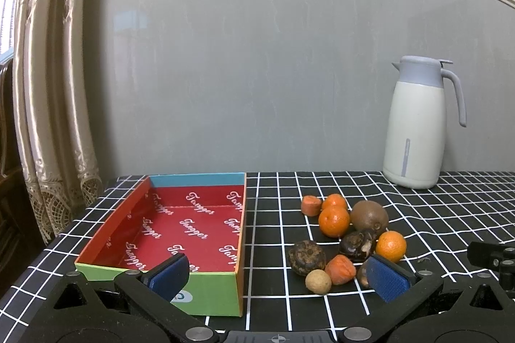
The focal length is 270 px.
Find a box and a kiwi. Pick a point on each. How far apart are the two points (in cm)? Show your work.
Box: pixel (193, 216), depth ≈ 41.2 cm
Kiwi: pixel (368, 214), depth ≈ 34.8 cm
Difference across the image ≈ 25.5 cm
Depth difference = 41.2 − 34.8 = 6.4 cm
Distance = √(difference across the image² + depth difference²) = √(25.5² + 6.4²) = 26.3 cm
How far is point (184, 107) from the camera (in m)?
0.58
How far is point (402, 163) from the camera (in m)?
0.50
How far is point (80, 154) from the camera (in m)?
0.53
